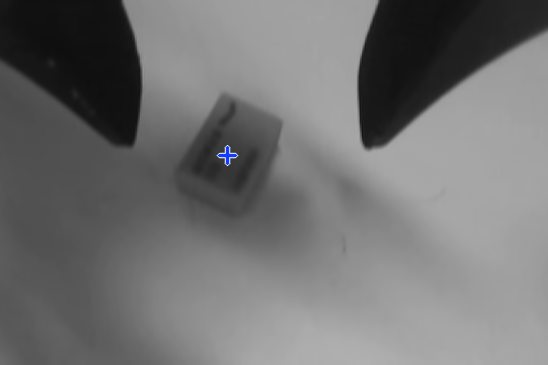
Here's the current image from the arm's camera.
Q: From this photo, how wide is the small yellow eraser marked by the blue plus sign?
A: approximately 1.0 in
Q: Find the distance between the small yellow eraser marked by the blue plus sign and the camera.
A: approximately 5.6 in
